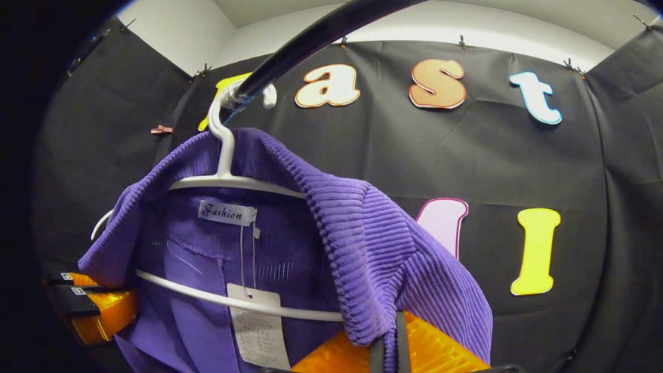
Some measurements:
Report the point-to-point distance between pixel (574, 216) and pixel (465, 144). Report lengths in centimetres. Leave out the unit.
49.1
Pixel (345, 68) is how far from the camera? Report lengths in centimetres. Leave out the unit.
84.1
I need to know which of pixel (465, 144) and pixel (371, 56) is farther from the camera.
pixel (371, 56)
